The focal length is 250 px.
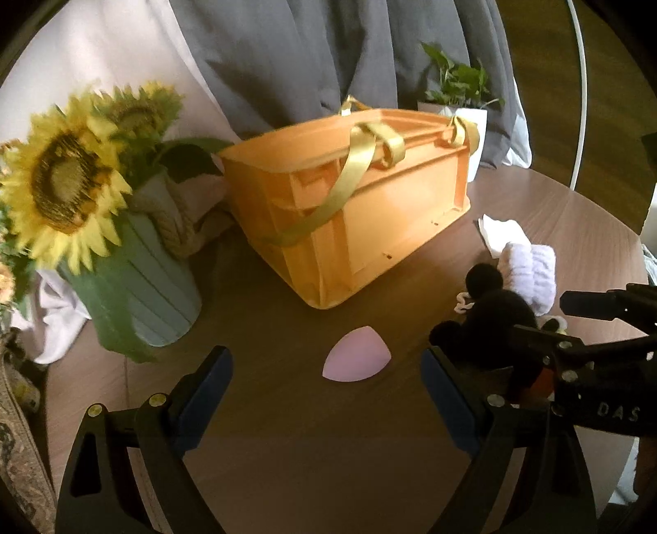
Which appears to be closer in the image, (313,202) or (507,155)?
(313,202)

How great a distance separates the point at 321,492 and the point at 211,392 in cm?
11.5

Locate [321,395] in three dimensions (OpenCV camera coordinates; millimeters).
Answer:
(-4, 90, 183)

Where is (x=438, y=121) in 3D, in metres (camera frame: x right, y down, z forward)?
(0.158, -0.223, 0.279)

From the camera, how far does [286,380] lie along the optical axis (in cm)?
19.6

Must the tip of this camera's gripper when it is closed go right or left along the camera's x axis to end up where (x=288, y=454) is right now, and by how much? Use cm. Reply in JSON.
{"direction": "left", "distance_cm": 2.7}

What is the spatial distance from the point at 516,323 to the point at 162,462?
205 mm

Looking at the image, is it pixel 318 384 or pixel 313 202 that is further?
pixel 318 384

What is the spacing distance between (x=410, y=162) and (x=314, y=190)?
4.12 inches

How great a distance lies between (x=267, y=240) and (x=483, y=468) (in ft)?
0.721

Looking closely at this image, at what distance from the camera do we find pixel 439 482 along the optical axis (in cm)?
11.7

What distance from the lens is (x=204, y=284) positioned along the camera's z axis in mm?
308

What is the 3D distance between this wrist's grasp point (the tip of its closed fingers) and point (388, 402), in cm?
8.3

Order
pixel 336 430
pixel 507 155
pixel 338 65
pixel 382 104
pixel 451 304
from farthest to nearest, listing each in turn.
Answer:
pixel 507 155, pixel 382 104, pixel 338 65, pixel 451 304, pixel 336 430

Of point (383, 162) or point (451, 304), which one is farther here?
point (451, 304)

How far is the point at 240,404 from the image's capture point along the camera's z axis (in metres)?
0.184

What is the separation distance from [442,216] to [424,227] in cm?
4.4

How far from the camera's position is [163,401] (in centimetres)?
6.6

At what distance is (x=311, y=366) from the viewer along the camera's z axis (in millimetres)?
203

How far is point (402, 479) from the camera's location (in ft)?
0.410

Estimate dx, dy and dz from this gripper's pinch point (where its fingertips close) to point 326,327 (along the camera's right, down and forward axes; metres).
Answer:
(0.000, 0.009, 0.099)

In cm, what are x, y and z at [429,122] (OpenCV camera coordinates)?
(14.8, -22.6, 29.1)

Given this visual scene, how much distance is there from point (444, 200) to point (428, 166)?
0.080 metres

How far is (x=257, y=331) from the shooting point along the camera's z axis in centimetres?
23.8

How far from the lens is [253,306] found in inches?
10.39

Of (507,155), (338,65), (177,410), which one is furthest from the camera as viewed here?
(507,155)

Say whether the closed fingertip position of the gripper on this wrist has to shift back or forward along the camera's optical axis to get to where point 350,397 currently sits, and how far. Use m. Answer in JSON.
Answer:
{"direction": "forward", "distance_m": 0.047}
